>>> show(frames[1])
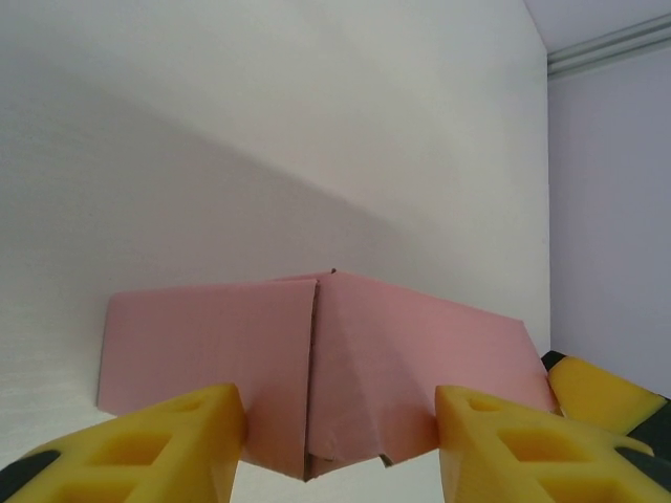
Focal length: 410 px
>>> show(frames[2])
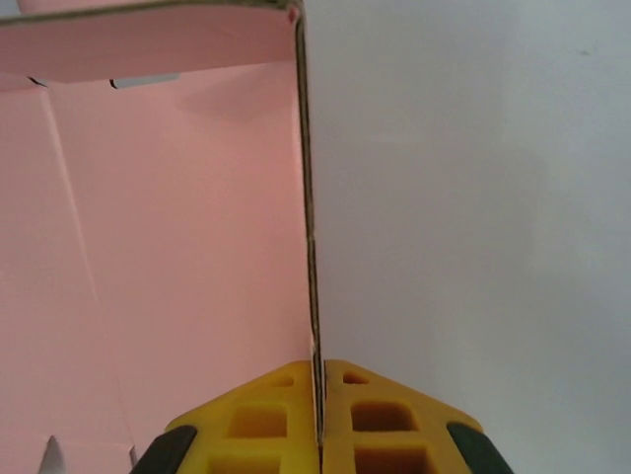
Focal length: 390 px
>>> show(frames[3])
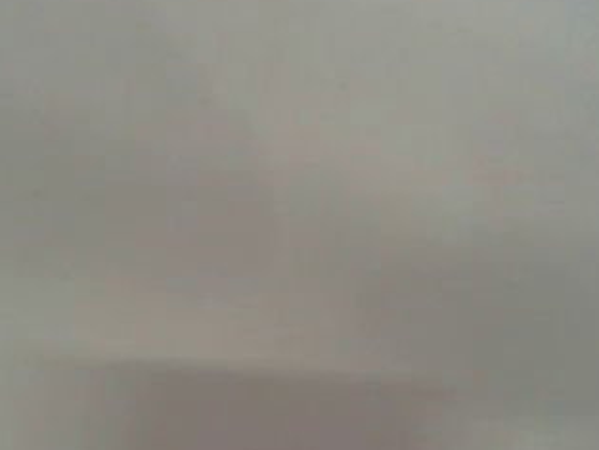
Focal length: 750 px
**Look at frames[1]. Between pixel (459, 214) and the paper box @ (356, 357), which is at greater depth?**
pixel (459, 214)

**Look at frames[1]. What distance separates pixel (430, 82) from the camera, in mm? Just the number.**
359

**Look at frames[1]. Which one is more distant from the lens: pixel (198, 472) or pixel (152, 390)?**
pixel (152, 390)

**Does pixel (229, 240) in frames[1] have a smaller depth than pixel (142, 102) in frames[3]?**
Yes.

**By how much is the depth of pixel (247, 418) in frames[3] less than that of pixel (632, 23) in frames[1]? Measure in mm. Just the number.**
328

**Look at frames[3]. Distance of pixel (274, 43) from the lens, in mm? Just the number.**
394

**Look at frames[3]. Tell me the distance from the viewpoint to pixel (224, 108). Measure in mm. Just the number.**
364

